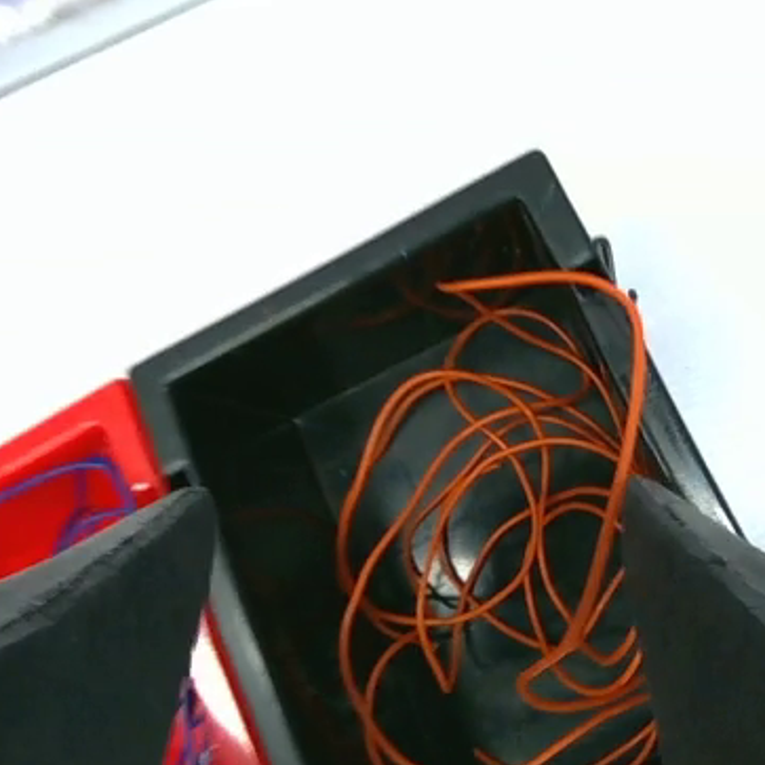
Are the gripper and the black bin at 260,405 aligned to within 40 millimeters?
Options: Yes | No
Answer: No
